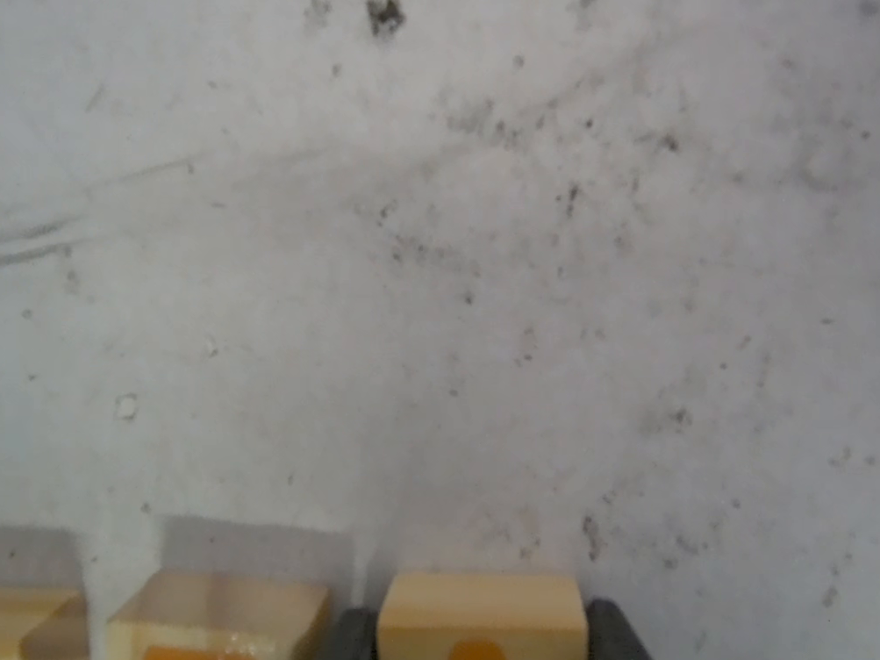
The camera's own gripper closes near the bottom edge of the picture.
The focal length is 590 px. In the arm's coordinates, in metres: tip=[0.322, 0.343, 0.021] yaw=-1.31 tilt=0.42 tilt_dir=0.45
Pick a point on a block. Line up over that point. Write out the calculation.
Block: pixel (479, 637)
Going straight down, the gripper lands at: (475, 639)
Error right in the picture ~ 0.001 m
Error up in the picture ~ 0.006 m
Picture right, in the arm's axes = (cos(yaw), sin(yaw)) = (cos(-1.31), sin(-1.31)) = (0.258, -0.966)
Picture up, in the arm's axes = (-sin(yaw), cos(yaw)) = (0.966, 0.258)
Move = error right * picture right + error up * picture up = 0.001 * (0.258, -0.966) + 0.006 * (0.966, 0.258) = (0.006, 0.001) m
Goal = tip + move = (0.322, 0.343) + (0.006, 0.001) = (0.328, 0.344) m
Distance to move = sqrt(0.006**2 + 0.001**2) = 0.006 m
Lined up before moving (within 0.02 m)? 0.006 < 0.02, so yes
